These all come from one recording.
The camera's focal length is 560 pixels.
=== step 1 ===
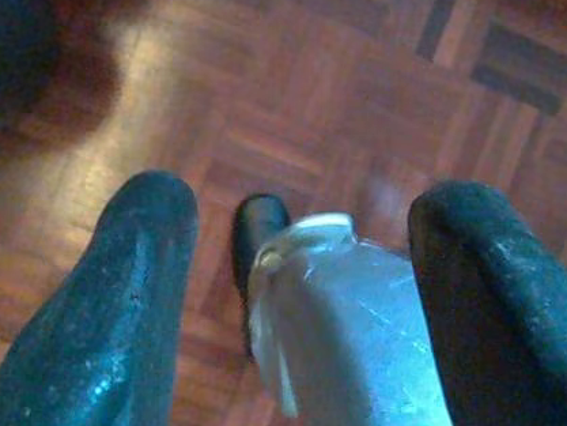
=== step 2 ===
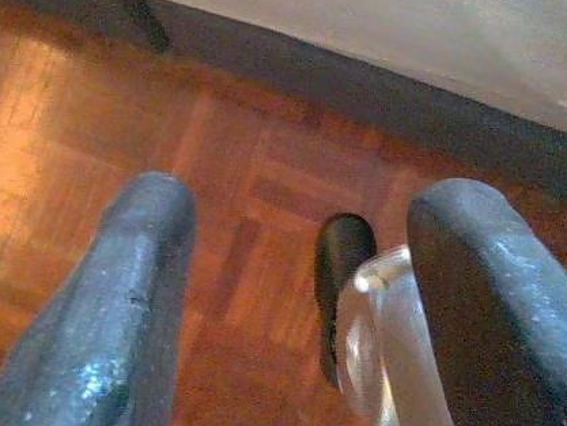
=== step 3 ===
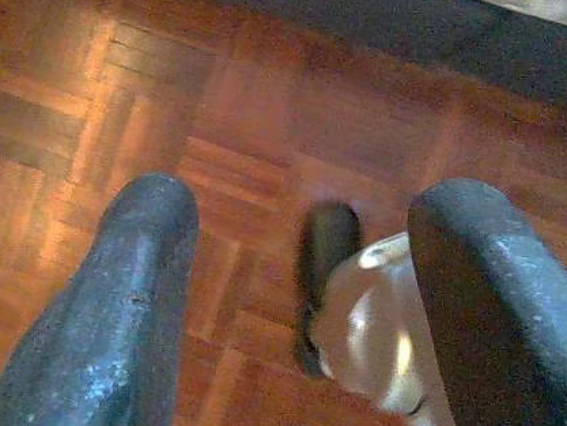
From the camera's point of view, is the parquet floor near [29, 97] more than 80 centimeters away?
No
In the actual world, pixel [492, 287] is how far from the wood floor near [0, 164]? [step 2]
Straight line: 73.4 centimeters.
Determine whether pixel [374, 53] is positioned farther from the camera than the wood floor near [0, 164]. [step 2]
No
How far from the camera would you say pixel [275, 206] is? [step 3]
Maybe 67.6 centimeters.
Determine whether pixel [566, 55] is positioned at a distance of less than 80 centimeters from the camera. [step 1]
Yes
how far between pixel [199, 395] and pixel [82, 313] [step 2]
It comes to 67.8 centimeters.
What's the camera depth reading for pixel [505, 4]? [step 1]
65.6 centimeters, roughly.
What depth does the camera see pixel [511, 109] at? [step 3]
65.7 centimeters from the camera.
